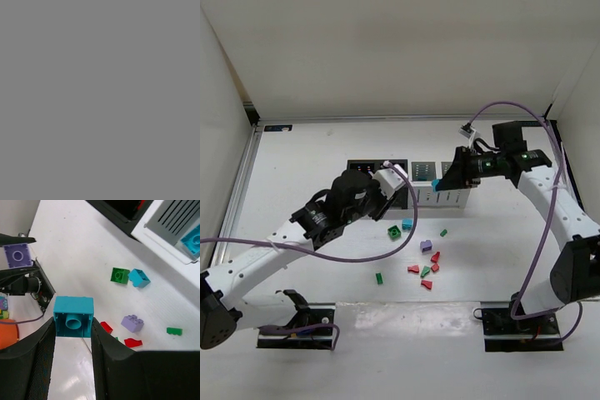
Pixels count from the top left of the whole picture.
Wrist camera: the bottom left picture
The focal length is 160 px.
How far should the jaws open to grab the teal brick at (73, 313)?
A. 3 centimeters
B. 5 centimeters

A. 3 centimeters

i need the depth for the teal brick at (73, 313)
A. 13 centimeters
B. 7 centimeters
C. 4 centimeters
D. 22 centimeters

A. 13 centimeters

